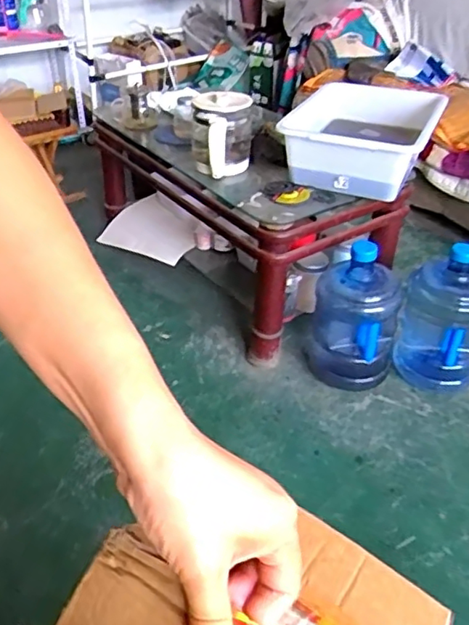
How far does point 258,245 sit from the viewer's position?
4.651ft

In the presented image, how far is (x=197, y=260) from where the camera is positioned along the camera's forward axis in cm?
192.3

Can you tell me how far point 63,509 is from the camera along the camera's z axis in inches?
47.96

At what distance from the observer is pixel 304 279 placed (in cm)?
162.3

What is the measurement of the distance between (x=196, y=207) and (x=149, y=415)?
133.2 centimetres

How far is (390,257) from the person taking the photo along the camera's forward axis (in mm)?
1746

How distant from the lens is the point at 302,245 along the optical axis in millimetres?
1432

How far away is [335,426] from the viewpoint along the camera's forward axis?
1502 millimetres

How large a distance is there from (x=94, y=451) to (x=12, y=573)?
0.320 m

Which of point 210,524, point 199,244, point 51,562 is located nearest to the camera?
point 210,524

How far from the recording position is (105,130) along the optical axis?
185.6 cm

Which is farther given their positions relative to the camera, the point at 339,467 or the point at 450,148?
the point at 450,148

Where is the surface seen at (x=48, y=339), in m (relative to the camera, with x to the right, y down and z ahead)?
(-0.100, 0.014, 0.303)

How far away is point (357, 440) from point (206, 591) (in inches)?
47.88

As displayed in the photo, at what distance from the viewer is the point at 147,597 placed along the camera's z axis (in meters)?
0.328

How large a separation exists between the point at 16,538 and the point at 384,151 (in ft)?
3.816

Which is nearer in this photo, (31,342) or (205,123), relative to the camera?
(31,342)

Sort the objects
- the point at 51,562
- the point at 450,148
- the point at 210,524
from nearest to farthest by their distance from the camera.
the point at 210,524 < the point at 51,562 < the point at 450,148

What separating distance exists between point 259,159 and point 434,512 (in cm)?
97.7

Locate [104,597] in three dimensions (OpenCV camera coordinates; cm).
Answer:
(-7.4, 16.1, 33.4)

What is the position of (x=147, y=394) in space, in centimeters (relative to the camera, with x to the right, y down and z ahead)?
(-4.5, 4.1, 29.4)

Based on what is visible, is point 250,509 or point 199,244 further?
point 199,244

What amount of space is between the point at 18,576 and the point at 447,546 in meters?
0.862
